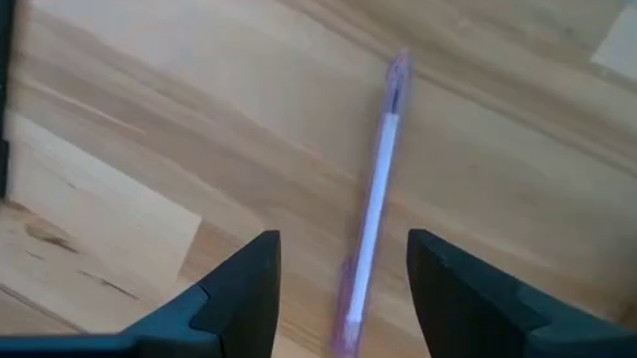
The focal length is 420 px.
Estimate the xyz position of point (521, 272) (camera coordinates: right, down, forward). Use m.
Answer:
(0.084, 0.039, 0.177)

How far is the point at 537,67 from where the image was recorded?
0.165 metres

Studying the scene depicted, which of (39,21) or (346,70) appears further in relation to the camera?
(39,21)

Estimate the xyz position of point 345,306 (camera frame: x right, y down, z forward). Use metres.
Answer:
(0.012, 0.058, 0.193)

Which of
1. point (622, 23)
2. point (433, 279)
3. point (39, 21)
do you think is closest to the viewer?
point (433, 279)

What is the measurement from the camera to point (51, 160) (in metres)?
0.210

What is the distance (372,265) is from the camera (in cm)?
18.7

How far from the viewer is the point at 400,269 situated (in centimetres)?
18.5

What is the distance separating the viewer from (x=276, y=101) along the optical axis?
185 mm

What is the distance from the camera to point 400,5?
0.559 ft

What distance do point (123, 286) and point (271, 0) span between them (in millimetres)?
157

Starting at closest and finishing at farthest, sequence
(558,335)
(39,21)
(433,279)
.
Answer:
(558,335)
(433,279)
(39,21)

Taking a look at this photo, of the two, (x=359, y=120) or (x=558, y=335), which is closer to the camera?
(x=558, y=335)

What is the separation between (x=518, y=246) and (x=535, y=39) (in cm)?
8.3

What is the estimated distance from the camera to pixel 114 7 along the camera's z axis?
0.630ft

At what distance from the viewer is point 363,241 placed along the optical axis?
18.6 cm

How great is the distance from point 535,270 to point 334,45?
0.126 m

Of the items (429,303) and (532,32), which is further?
(532,32)

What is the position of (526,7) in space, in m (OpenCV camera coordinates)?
(0.080, -0.066, 0.163)

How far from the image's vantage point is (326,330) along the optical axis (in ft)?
0.643

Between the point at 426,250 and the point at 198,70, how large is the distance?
0.460 feet

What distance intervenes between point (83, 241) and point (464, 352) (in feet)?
0.658

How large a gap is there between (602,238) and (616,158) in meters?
0.032
